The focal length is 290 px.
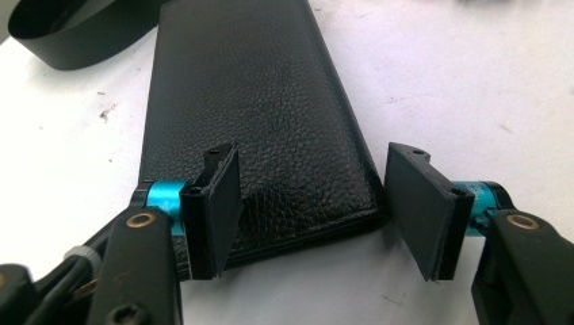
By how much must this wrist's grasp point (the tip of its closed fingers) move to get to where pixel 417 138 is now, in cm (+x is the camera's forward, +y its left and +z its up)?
(0.4, -4.3, 1.7)

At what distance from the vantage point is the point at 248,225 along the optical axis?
0.328ft

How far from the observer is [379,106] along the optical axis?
131 mm

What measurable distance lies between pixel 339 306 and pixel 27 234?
17.2cm

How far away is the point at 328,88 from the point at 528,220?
84 millimetres

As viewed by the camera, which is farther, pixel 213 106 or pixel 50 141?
pixel 50 141

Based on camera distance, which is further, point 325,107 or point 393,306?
point 325,107

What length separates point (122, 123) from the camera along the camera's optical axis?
0.602ft

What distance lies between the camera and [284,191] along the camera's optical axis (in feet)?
0.355

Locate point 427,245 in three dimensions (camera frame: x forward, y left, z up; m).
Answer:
(0.074, -0.035, -0.021)

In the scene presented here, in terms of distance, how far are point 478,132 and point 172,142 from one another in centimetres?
12.6

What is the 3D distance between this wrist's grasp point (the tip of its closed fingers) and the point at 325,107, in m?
0.031

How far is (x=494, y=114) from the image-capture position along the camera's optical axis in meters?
0.113

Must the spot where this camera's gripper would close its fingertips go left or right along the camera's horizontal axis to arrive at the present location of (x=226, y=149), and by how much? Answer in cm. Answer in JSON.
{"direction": "left", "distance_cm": 2.9}

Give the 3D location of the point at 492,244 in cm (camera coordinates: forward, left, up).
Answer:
(6.3, -4.4, -1.8)

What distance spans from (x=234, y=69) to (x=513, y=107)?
12.2 centimetres

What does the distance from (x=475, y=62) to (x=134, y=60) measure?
8.57 inches

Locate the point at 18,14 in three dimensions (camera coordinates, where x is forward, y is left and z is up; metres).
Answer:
(0.258, 0.237, 0.130)

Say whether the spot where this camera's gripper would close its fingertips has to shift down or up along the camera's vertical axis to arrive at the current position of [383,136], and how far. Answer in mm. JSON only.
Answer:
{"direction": "up", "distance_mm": 18}

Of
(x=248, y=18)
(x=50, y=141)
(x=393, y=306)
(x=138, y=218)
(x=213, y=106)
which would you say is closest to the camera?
(x=138, y=218)

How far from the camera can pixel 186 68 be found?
0.160 m

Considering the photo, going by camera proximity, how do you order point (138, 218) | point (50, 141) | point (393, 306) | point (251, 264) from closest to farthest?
1. point (138, 218)
2. point (393, 306)
3. point (251, 264)
4. point (50, 141)

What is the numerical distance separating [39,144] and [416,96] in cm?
24.0

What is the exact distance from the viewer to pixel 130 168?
0.529ft

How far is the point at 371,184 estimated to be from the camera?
9.3 centimetres

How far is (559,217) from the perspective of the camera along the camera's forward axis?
90 millimetres

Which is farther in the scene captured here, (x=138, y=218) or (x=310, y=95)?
(x=310, y=95)
